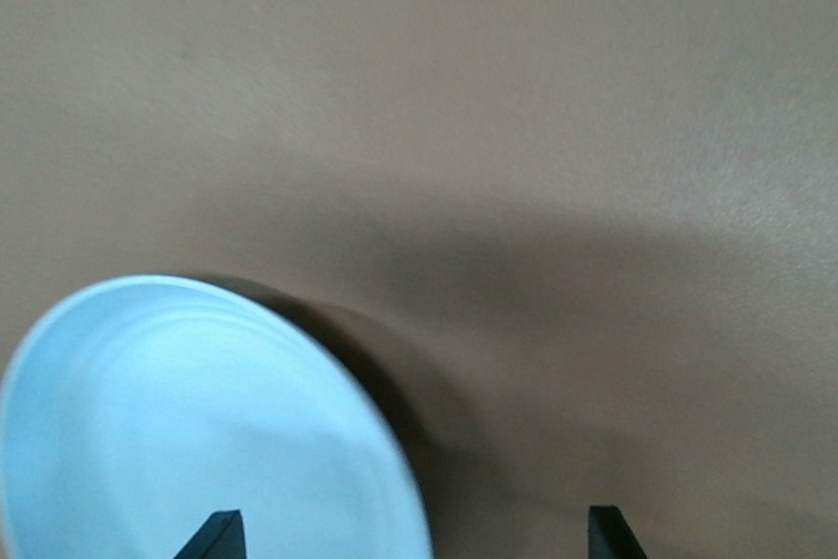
* **gripper translation to the light blue plate at pixel (198, 425):** 9.5 cm to the left / 0.2 cm up / 7.8 cm forward
